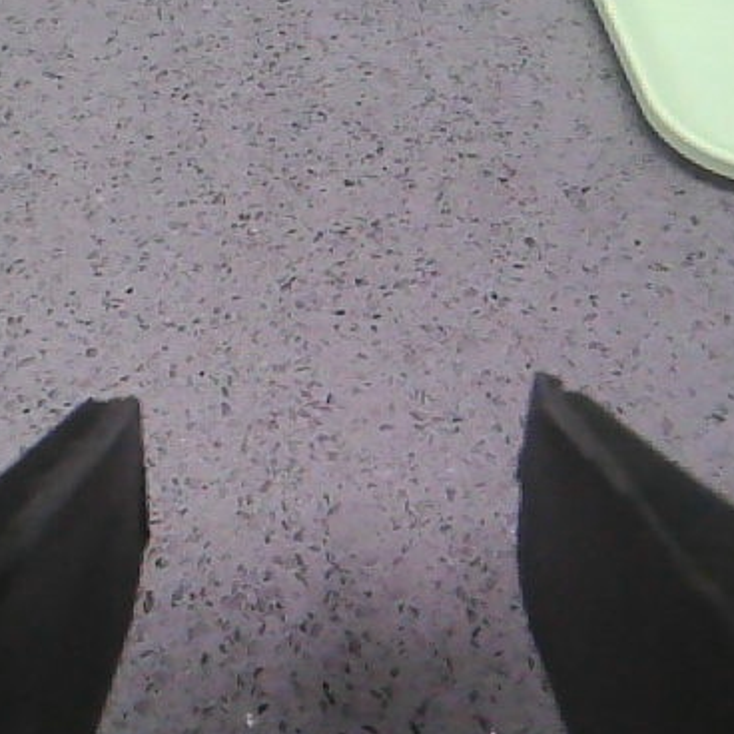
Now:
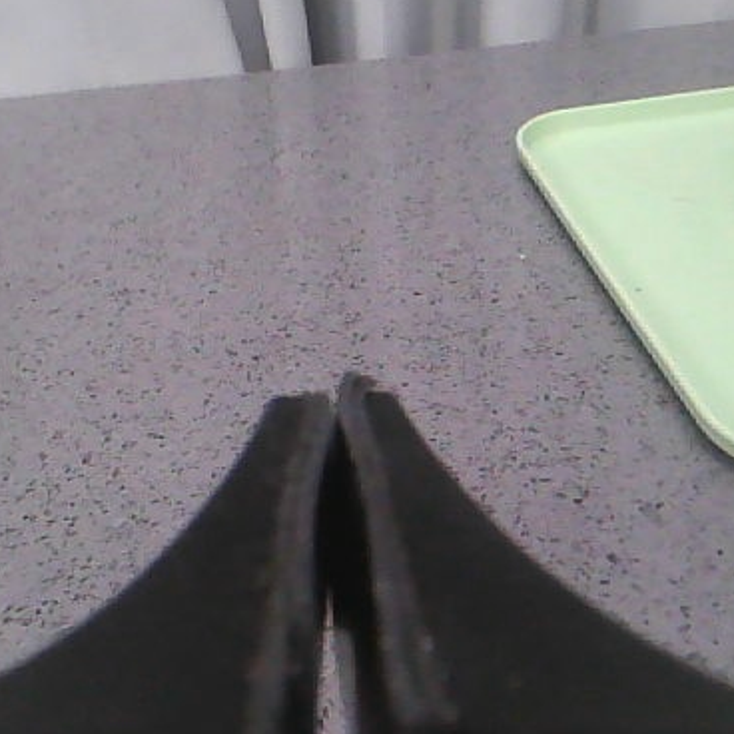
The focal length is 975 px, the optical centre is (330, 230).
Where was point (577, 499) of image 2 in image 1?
[502, 178]
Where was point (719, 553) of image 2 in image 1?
[636, 243]
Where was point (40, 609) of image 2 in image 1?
out of view
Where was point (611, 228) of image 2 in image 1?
out of view
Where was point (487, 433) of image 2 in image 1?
[418, 100]
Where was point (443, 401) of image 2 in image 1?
[374, 60]
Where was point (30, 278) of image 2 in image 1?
out of view
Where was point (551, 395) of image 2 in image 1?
[490, 61]
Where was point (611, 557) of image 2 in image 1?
[528, 241]
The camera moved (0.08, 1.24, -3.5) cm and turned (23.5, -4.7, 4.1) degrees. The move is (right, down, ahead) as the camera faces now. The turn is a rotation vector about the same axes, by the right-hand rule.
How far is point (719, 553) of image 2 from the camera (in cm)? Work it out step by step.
Match in image 1: (636, 243)
Lens distortion: small
With the camera's turn undone = (636, 243) rotated by (-23.5, 4.7, -4.1) degrees = (777, 648)
Parallax in y = 648 − 553 = 95 px
Pixels from centre = 648 − 230 = 418 px
Depth = (focal length × move down − pixels from centre × move ahead) / parallax = (975 × 1.24 − 418 × (-3.5)) / 95 = (1209 − (-1463)) / 95 = 2672 / 95 = 28.1 cm
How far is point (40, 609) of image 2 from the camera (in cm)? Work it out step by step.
Match in image 1: out of view, so can't triangulate
Depth ≈ 27.5 cm
